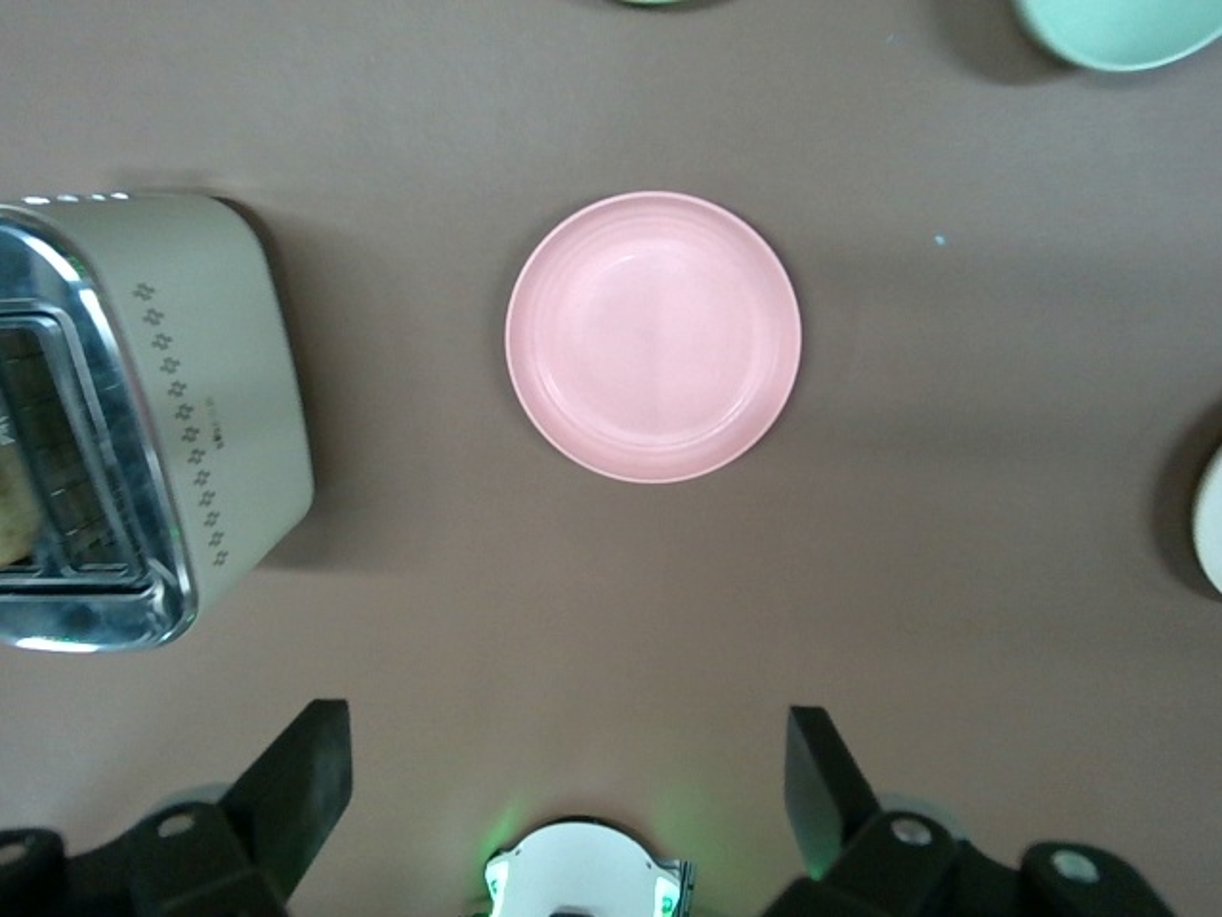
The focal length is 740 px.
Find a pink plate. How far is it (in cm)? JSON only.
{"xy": [655, 325], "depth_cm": 51.5}
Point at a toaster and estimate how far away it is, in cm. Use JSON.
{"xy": [155, 453], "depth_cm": 38.9}
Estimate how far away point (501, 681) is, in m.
0.637
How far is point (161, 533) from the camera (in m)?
0.405
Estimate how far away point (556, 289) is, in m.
0.509
